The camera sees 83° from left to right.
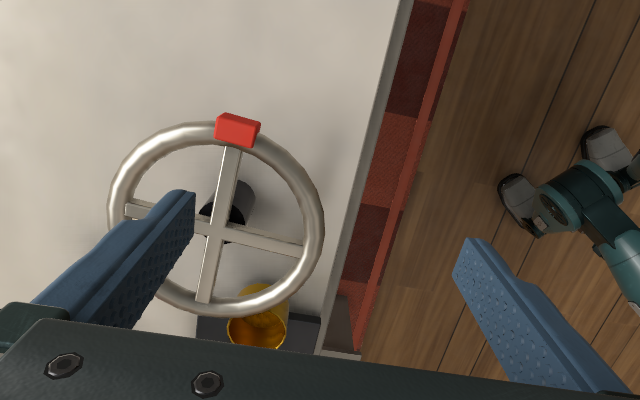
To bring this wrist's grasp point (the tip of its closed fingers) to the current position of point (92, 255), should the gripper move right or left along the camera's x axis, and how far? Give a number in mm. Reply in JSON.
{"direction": "left", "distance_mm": 64}

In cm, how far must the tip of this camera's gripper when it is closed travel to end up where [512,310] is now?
7.1

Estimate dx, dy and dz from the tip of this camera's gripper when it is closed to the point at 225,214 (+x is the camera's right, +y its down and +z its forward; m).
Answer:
(-0.070, -0.005, 0.103)

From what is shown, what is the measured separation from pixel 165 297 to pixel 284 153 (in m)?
0.146

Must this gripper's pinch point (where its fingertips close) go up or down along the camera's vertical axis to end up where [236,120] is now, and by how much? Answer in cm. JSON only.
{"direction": "up", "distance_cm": 6.5}

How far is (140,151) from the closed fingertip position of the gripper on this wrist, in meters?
0.153

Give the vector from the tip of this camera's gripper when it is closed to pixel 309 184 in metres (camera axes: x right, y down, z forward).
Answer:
(-0.011, -0.025, 0.095)

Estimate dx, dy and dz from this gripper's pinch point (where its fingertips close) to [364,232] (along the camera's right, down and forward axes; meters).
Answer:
(0.137, 0.088, 1.002)

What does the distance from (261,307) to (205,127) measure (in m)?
0.141

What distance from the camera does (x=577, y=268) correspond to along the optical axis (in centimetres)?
123.0

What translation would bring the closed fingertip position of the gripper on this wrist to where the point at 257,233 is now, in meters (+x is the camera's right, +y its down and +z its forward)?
(-0.049, 0.009, 0.110)

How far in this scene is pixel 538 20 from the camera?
37.35 inches

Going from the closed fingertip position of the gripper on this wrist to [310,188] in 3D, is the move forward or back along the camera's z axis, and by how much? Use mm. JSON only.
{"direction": "forward", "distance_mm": 95}

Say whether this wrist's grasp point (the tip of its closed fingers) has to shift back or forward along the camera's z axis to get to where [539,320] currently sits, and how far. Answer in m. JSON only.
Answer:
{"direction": "back", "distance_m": 0.046}

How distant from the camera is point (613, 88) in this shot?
3.325ft

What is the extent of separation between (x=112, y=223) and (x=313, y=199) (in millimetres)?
141

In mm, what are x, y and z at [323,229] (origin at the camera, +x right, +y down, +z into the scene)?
(3, 21, 261)

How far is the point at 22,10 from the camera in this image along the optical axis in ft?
0.873

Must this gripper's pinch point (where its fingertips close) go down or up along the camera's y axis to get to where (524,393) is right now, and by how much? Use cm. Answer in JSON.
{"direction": "down", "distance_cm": 1.9}

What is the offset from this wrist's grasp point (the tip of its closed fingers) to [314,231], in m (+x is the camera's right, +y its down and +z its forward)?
(-0.008, 0.007, 0.105)
